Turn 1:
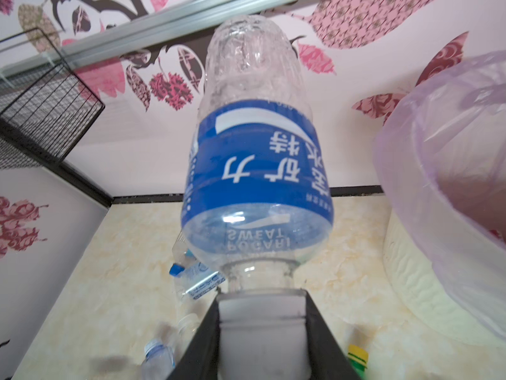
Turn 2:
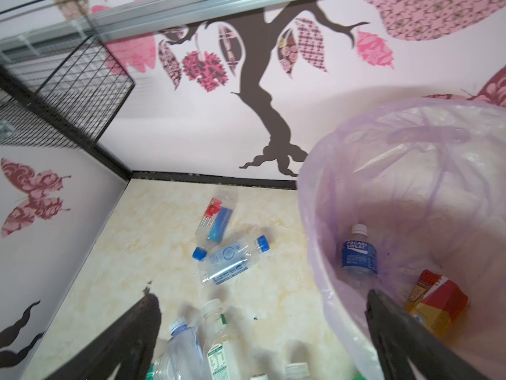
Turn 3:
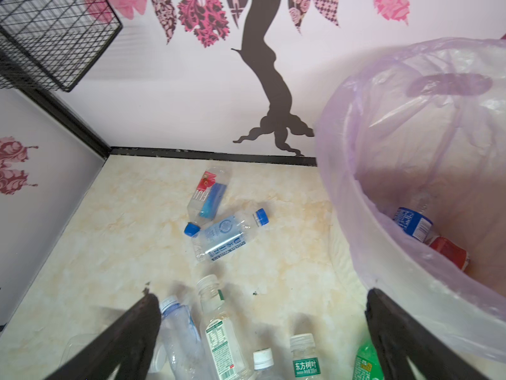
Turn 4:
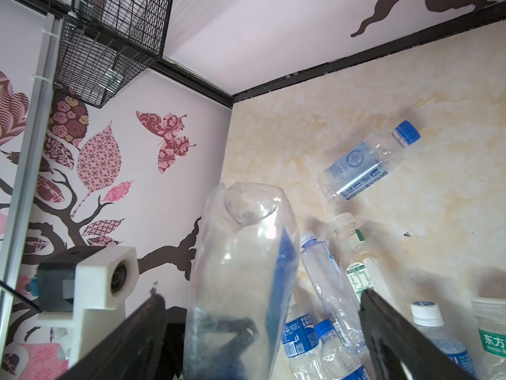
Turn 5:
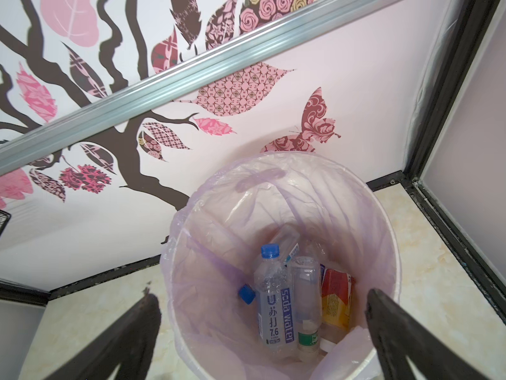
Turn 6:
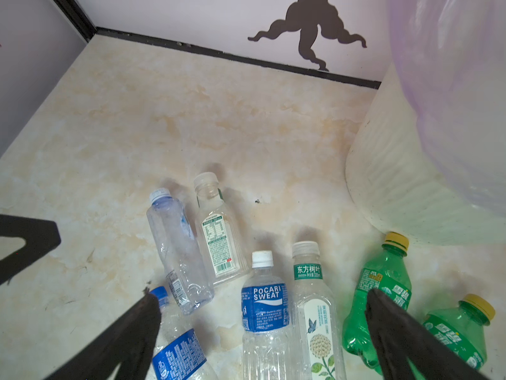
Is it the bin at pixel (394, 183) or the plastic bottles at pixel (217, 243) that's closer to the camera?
bin
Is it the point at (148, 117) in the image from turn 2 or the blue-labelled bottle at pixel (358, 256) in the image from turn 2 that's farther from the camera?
point at (148, 117) in the image from turn 2
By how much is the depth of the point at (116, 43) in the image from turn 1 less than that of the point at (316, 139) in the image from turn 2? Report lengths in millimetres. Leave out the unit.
145
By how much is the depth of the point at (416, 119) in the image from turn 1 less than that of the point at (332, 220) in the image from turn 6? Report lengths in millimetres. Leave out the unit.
142
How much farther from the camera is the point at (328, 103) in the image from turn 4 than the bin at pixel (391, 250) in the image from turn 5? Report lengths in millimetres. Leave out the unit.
238
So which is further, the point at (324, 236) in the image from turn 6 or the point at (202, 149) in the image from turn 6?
point at (202, 149) in the image from turn 6
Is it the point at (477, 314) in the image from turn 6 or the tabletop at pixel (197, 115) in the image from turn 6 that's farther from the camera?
tabletop at pixel (197, 115) in the image from turn 6
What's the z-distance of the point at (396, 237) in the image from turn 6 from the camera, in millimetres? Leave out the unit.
303
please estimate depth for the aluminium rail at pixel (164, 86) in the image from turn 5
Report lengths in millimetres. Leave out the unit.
305
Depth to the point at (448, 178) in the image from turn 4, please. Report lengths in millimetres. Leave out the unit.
289
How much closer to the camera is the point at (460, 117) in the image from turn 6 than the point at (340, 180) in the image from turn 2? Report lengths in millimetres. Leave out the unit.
156
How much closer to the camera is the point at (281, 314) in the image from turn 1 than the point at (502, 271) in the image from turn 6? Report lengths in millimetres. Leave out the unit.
241
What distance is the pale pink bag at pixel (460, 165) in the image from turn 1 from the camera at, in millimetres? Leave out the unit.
331
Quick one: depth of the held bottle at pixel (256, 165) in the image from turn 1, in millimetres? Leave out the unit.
69
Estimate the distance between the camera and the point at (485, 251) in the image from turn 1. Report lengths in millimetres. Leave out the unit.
150
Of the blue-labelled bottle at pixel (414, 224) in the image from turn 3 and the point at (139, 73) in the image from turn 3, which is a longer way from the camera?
point at (139, 73) in the image from turn 3
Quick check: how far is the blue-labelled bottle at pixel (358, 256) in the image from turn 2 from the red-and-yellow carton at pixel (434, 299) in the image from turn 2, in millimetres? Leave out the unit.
118
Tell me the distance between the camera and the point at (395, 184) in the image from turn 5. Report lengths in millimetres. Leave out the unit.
544
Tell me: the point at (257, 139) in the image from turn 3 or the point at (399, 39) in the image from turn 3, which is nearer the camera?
point at (399, 39) in the image from turn 3
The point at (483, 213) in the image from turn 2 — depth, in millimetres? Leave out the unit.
278
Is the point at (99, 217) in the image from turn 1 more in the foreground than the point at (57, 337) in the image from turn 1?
Nope.
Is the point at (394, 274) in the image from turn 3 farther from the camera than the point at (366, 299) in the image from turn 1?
Nope.
